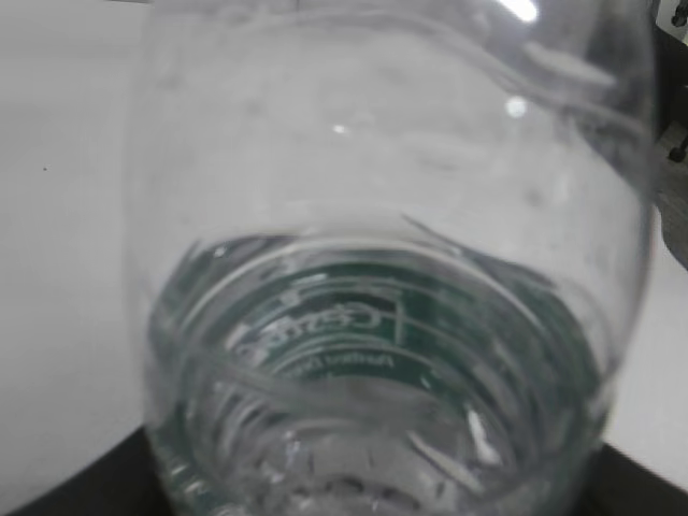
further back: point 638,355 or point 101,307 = point 638,355
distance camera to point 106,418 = 163 millimeters
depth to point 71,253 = 209 millimeters
